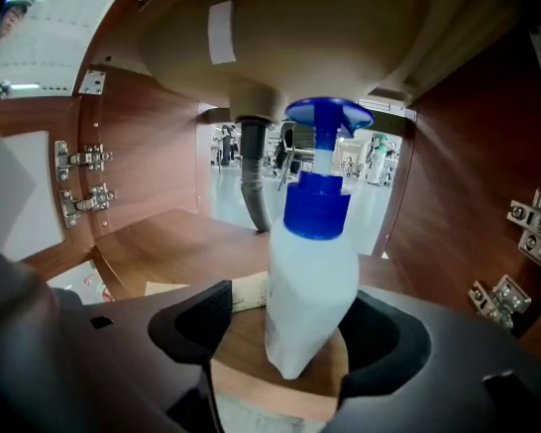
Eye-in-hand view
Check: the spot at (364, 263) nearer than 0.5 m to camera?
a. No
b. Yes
b
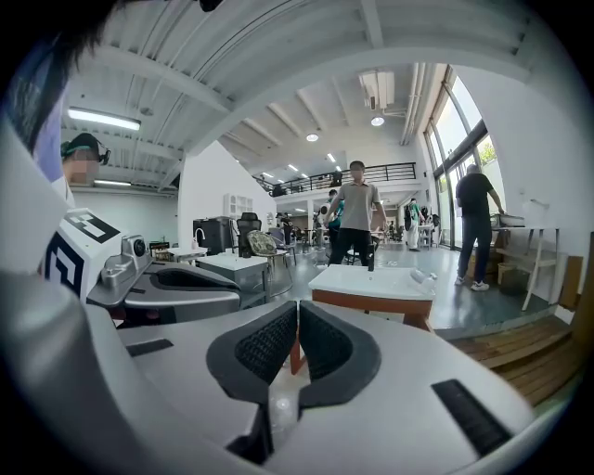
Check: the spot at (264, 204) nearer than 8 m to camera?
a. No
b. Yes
b
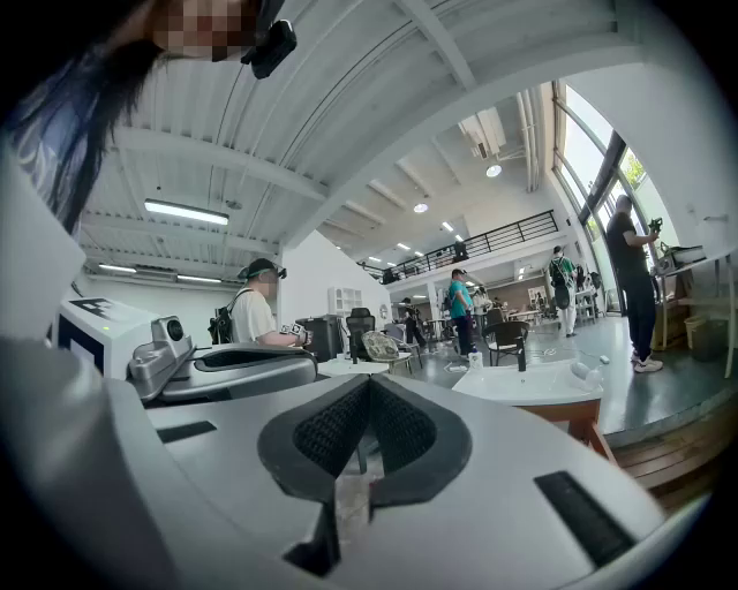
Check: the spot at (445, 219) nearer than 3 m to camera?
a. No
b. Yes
a
